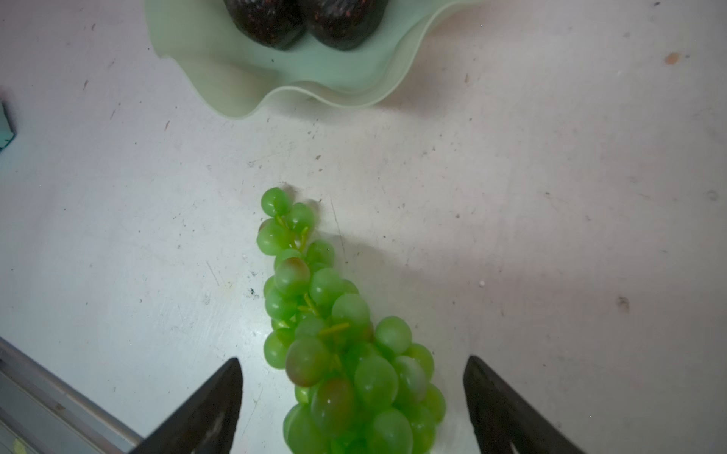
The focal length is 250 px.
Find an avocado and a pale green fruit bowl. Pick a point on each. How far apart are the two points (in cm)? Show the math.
Avocado: at (342, 22), depth ≈ 15.8 cm
Pale green fruit bowl: at (180, 29), depth ≈ 16.8 cm
Difference across the image ≈ 10.7 cm
Depth difference = 16.8 − 15.8 = 1.0 cm
Straight-line distance = √(difference across the image² + depth difference²) = √(10.7² + 1.0²) = 10.7 cm
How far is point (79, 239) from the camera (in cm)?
22.8
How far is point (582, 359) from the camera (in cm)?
13.4
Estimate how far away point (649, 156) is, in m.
0.141
